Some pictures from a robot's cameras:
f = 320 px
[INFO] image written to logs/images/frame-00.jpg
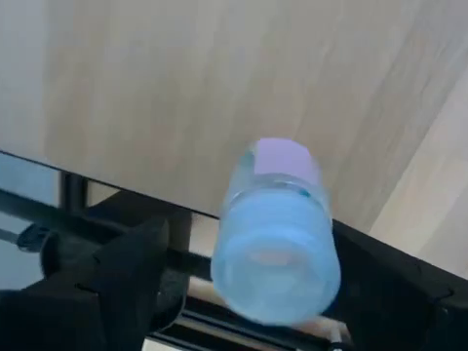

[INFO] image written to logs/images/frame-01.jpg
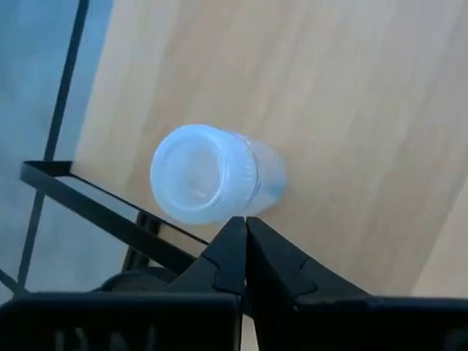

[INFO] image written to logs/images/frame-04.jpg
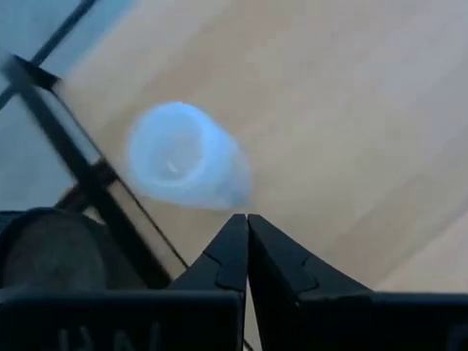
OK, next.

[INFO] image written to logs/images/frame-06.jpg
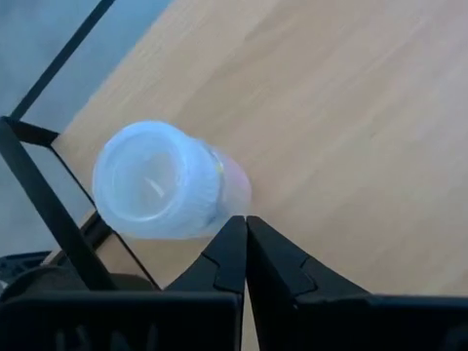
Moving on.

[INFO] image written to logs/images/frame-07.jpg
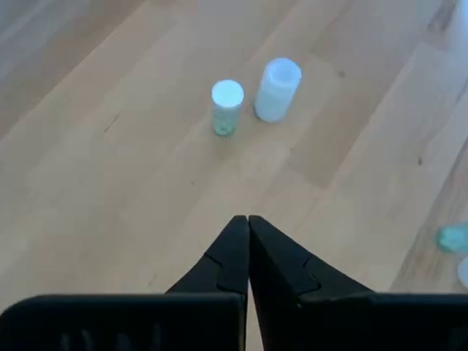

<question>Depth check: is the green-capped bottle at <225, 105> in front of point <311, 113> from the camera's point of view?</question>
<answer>yes</answer>
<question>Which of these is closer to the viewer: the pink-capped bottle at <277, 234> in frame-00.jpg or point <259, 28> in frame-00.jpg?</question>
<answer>the pink-capped bottle at <277, 234> in frame-00.jpg</answer>
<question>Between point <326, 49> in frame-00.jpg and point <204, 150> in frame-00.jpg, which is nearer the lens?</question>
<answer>point <326, 49> in frame-00.jpg</answer>
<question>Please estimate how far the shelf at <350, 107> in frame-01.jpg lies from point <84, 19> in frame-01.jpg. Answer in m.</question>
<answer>1.769 meters</answer>
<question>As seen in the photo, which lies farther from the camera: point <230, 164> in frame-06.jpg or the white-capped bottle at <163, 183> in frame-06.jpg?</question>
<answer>point <230, 164> in frame-06.jpg</answer>
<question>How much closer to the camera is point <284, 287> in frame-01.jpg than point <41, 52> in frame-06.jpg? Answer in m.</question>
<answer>1.512 meters</answer>
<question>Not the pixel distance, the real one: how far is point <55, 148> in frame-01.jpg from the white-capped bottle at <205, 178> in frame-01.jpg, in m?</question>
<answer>1.779 meters</answer>
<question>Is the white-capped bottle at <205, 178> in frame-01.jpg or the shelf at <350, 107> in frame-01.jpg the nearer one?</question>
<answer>the white-capped bottle</answer>
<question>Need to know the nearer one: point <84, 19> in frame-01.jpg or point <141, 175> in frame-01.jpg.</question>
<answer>point <141, 175> in frame-01.jpg</answer>
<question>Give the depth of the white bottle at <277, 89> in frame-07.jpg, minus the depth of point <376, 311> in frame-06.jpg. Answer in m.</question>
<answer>0.241 meters</answer>
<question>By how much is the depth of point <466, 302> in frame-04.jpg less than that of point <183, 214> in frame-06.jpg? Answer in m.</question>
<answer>0.063 meters</answer>
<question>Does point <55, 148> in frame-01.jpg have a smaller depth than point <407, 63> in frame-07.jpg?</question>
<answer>no</answer>
